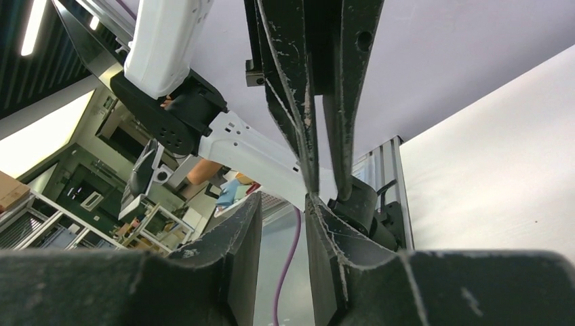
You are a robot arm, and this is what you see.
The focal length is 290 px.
- Report the depth value at point [58, 94]. [cm] Roughly is fine.
= 377
- Report the depth value at point [235, 206]. [cm] Roughly is fine.
= 94
- Report the depth value at point [489, 175]. [cm] Roughly is fine.
= 42
- Report the depth value at point [112, 262]. [cm] Roughly is fine.
= 3
- Report the depth value at point [133, 99]. [cm] Roughly is fine.
= 34
- Report the depth value at point [559, 109]. [cm] Roughly is fine.
= 41
- Guess how far point [20, 45] is from the lens. [cm] Roughly is fine.
= 285
